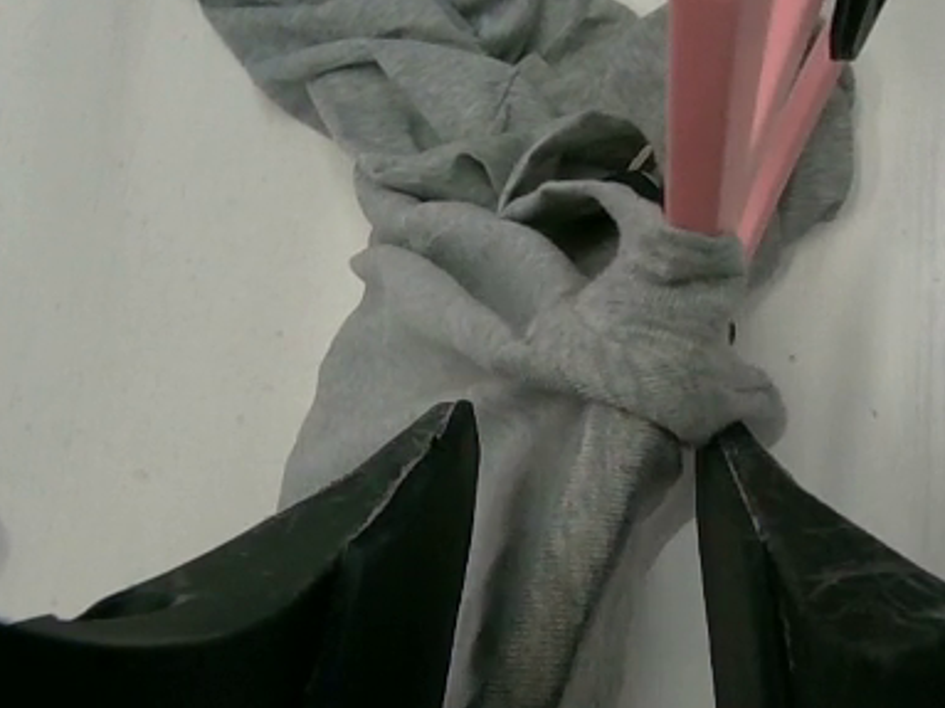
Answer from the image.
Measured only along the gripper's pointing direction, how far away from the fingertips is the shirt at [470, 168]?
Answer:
20.0 cm
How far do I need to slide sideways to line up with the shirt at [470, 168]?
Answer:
left: 5.4 cm
